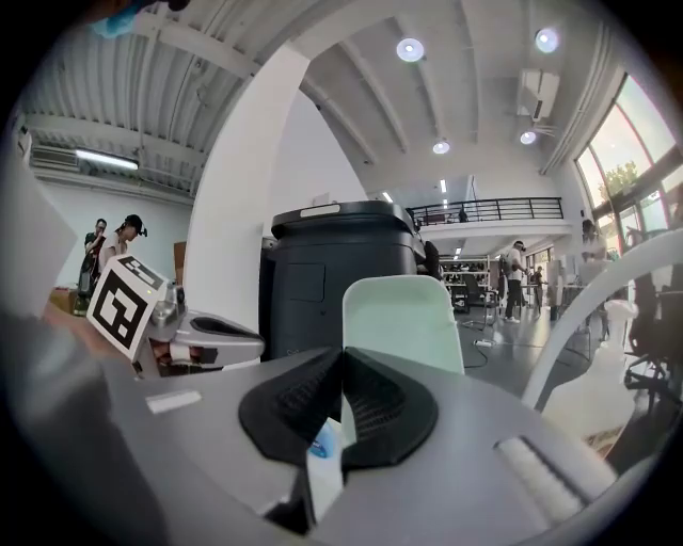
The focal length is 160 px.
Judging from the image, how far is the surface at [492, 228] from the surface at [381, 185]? 409.1 cm.
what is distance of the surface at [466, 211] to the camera 433.2 cm.
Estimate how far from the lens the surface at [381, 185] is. 558.9 cm.
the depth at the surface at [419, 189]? 517.6 cm.
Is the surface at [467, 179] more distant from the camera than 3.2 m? Yes.
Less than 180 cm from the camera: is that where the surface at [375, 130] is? No.
